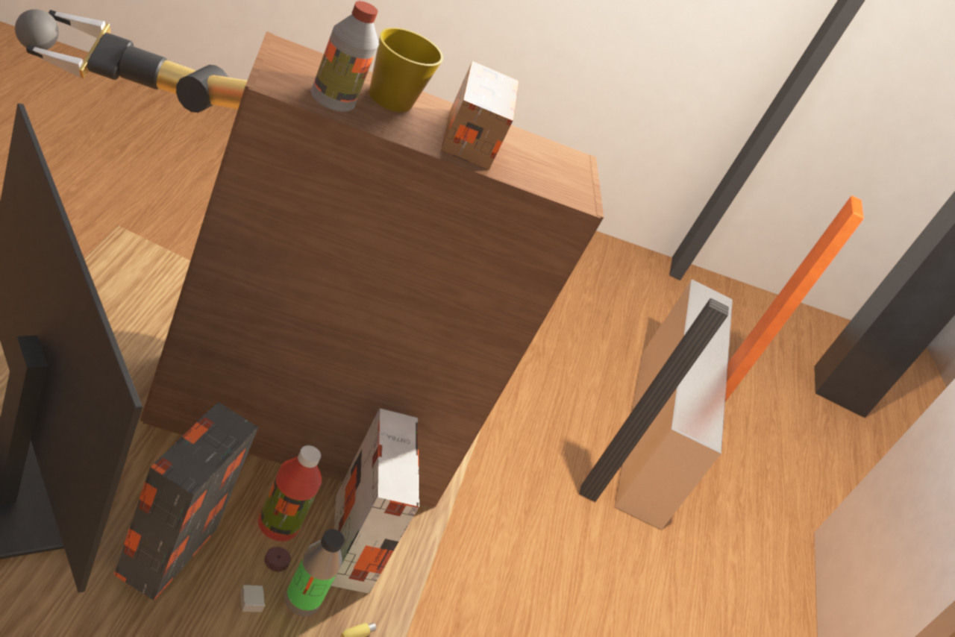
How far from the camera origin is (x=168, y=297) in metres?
1.986

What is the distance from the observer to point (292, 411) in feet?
5.676

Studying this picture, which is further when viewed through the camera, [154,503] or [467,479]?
[467,479]

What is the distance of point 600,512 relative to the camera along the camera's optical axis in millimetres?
3276

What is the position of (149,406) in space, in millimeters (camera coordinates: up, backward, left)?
(-136, -1729, 505)

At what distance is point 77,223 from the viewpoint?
10.856 ft

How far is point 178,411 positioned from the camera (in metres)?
1.734

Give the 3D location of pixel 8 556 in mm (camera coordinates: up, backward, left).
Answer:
(-315, -1487, 621)

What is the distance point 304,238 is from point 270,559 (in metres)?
0.479

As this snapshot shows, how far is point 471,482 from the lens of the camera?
3156 mm

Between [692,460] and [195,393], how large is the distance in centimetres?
179.7

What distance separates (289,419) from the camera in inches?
68.54

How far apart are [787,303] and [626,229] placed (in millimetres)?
1335

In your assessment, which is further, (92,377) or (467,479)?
(467,479)

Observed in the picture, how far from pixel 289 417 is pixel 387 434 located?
7.37 inches

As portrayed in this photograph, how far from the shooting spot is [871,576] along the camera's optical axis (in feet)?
10.195

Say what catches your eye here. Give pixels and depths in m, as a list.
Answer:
- ball (36,29): 1.792 m
- gear (277,559): 1.646 m
